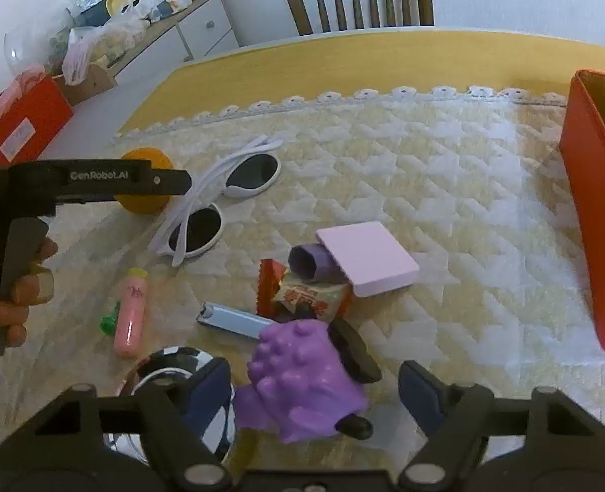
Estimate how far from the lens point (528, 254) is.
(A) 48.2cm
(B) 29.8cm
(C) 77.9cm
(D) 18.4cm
D

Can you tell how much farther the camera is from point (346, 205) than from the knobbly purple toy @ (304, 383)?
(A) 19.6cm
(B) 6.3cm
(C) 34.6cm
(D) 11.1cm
D

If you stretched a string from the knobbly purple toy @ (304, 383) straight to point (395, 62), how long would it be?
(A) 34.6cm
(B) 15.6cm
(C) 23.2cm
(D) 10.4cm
A

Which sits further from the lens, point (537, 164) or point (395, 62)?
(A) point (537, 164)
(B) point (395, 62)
B

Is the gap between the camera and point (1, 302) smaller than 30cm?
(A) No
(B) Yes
B

